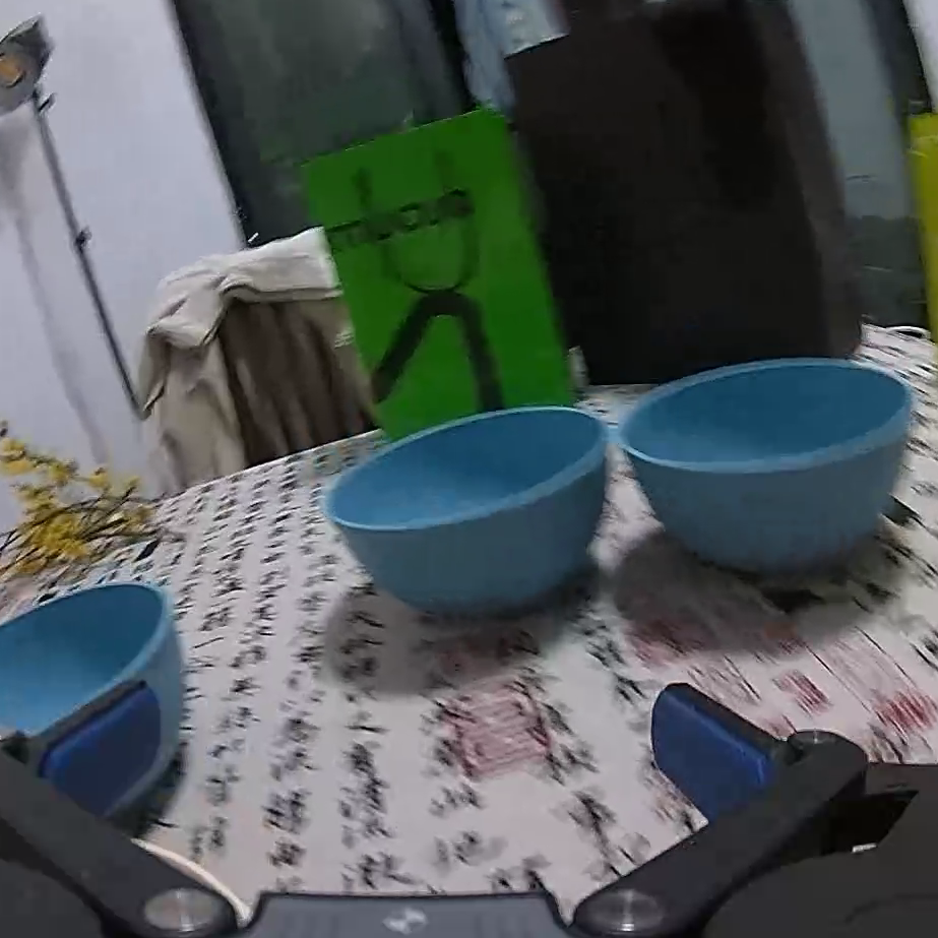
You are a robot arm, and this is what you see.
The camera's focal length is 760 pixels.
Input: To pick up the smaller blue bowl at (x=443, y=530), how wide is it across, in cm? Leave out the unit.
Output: 12.2
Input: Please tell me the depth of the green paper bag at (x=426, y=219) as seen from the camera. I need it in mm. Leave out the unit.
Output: 601
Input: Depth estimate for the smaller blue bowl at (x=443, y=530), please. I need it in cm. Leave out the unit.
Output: 32.4
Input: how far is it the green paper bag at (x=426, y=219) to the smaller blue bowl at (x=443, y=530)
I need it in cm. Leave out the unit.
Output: 37.5
